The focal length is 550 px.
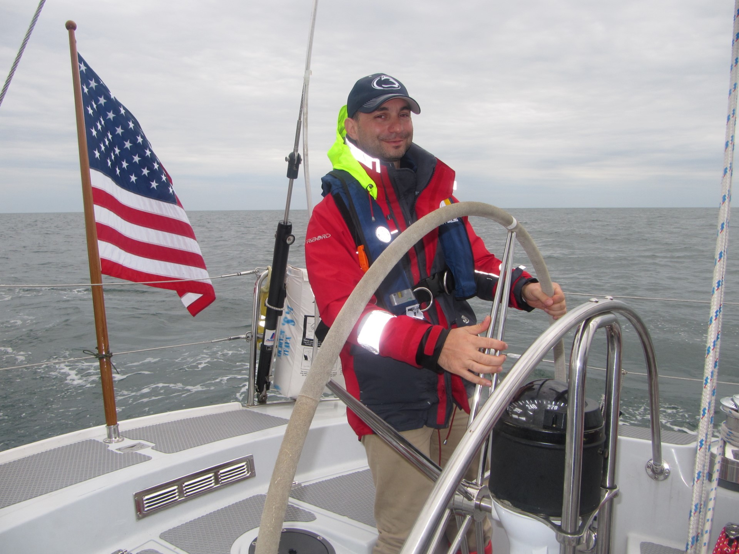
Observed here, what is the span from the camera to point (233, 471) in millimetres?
2059

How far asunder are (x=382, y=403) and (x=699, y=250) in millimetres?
14073

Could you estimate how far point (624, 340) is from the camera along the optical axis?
216 inches

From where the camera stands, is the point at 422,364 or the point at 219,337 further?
the point at 219,337

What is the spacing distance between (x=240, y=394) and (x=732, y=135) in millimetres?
4502

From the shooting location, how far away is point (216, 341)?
8.58 feet

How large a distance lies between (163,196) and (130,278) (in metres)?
0.49

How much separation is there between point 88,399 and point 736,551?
5.01 metres

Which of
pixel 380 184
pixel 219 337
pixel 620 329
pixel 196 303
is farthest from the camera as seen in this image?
pixel 219 337

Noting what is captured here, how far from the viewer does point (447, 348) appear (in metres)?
1.06

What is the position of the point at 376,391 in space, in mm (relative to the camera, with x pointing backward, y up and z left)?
(-1404, -294, -17)

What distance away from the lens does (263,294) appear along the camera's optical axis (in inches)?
99.2

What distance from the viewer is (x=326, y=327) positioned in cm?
140

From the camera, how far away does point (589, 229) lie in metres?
21.5

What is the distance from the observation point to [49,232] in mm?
27625

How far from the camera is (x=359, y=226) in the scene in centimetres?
137

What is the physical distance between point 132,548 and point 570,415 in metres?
1.55

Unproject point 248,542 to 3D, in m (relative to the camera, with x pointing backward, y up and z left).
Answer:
(-1.80, -0.88, 0.40)

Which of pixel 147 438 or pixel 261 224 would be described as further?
pixel 261 224

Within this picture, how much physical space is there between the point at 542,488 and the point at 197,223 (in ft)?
126

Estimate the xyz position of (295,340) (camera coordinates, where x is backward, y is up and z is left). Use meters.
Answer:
(-2.45, -0.28, 0.33)

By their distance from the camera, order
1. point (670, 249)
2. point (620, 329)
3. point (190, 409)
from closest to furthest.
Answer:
point (620, 329)
point (190, 409)
point (670, 249)
